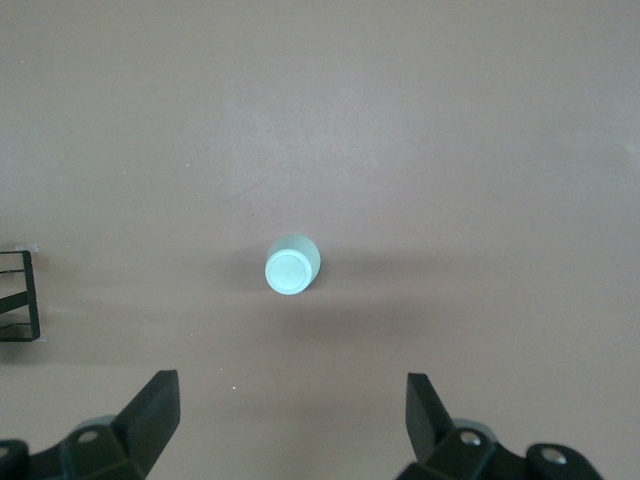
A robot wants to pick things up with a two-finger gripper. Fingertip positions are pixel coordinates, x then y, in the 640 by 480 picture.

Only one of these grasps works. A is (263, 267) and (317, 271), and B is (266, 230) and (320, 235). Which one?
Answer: A

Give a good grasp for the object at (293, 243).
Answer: [[262, 252], [320, 275]]

